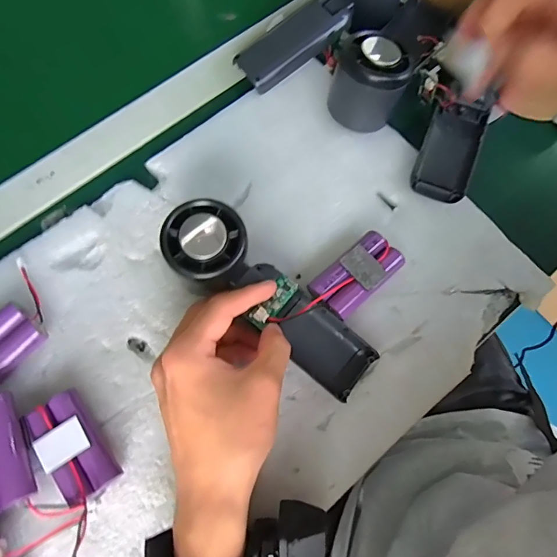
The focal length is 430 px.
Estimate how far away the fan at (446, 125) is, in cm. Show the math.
Opposite edges: (345, 41), (476, 158)
Physical span ≈ 13.6 cm
Span in pixels = sqrt((476 - 345)^2 + (158 - 41)^2) = 176 px
Distance from the camera = focal length * physical span / span in pixels = 430 * 13.6 / 176 = 33.2 cm
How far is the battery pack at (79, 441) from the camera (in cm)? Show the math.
Opposite edges: (44, 404), (95, 492)
Physical span ≈ 6.5 cm
Span in pixels = sqrt((95 - 44)^2 + (492 - 404)^2) = 102 px
Distance from the camera = focal length * physical span / span in pixels = 430 * 6.5 / 102 = 27.4 cm
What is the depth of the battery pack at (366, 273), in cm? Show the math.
Opposite edges: (325, 301), (388, 242)
Physical span ≈ 6.3 cm
Span in pixels = sqrt((388 - 325)^2 + (301 - 242)^2) = 86 px
Distance from the camera = focal length * physical span / span in pixels = 430 * 6.3 / 86 = 31.5 cm
